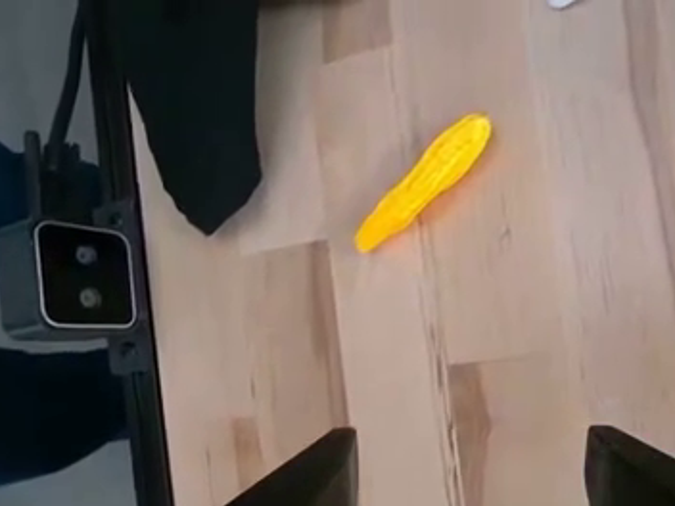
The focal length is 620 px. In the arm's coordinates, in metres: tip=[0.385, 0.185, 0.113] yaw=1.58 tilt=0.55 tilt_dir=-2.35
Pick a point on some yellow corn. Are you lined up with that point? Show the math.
Yellow corn: pixel (449, 160)
Spot straight below the gripper: (585, 405)
Error right in the picture ≈ -0.044 m
Error up in the picture ≈ 0.086 m
Picture right, in the arm's axes = (cos(yaw), sin(yaw)) = (cos(1.58), sin(1.58)) = (-0.009, 1.000)
Picture up, in the arm's axes = (-sin(yaw), cos(yaw)) = (-1.000, -0.009)
Move = error right × picture right + error up × picture up = -0.044 × (-0.009, 1.000) + 0.086 × (-1.000, -0.009) = (-0.086, -0.045) m
New position = tip + move = (0.385, 0.185) + (-0.086, -0.045) = (0.299, 0.140) m
Length of the move = √((-0.086)² + (-0.045)²) = 0.097 m
Lined up (within 0.02 m)? 0.097 ≥ 0.02, so no
